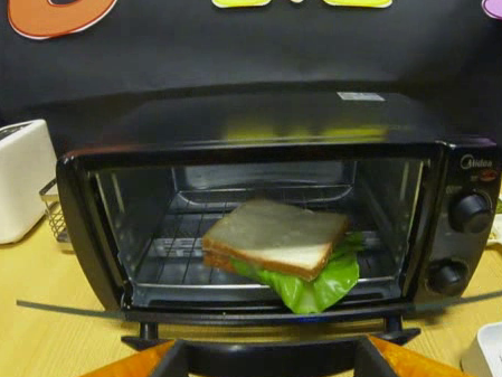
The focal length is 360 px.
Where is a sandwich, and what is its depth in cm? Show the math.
Pixel: (284, 245)
Opposite edges: (202, 240), (358, 271)
Size in pixels = sqrt((358 - 202)^2 + (271 - 240)^2) = 159 px
Physical size: about 13.4 cm
Distance = focal length * physical size / size in pixels = 360 * 13.4 / 159 = 30.3 cm
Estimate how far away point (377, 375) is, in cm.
11.2
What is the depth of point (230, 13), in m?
0.534
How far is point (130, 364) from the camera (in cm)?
11.3
